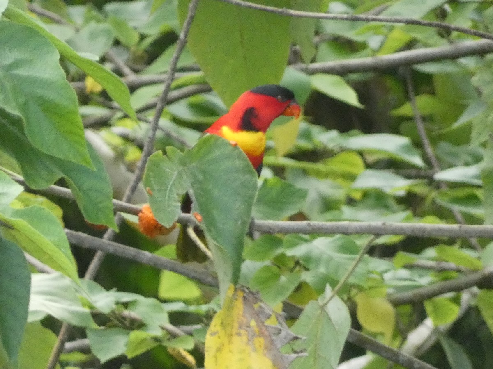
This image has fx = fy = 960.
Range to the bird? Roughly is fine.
1076 mm
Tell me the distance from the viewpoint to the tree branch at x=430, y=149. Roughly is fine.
1277 mm
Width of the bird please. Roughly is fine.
74 mm
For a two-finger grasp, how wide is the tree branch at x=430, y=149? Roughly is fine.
10 mm
